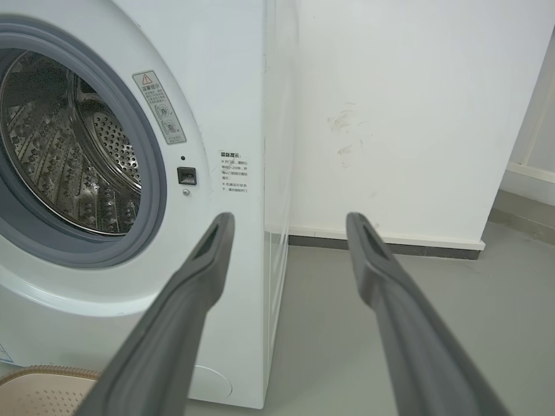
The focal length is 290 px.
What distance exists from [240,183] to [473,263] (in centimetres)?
103.5

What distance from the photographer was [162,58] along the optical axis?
285 mm

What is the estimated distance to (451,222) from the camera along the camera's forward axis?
96.3 cm

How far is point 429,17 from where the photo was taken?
2.429 feet

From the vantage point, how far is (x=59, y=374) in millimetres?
473

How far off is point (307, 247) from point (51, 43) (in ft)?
3.032

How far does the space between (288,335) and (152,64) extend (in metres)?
0.662

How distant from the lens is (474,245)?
3.205 feet

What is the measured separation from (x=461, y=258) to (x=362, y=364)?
0.625m

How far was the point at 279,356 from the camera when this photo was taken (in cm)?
67.8

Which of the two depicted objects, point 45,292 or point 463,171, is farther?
point 463,171

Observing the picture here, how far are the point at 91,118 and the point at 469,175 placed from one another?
1.135 m

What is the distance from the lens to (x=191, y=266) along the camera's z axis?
0.086 metres

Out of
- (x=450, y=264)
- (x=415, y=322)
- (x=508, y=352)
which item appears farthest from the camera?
(x=450, y=264)

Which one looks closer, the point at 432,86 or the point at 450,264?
the point at 432,86

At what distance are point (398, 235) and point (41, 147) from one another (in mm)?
1068

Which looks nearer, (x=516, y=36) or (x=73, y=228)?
(x=73, y=228)

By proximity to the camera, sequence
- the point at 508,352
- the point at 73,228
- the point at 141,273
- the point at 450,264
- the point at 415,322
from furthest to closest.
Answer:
the point at 450,264
the point at 508,352
the point at 73,228
the point at 141,273
the point at 415,322

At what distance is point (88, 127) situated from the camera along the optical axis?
0.780 metres

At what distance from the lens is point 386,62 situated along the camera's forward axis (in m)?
0.804

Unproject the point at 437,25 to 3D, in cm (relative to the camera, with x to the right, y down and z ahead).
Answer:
(43.6, -49.9, 74.5)

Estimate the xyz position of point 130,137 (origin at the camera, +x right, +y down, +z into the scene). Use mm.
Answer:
(-176, -85, 344)

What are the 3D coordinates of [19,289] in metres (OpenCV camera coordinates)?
(-0.441, 0.139, 0.483)
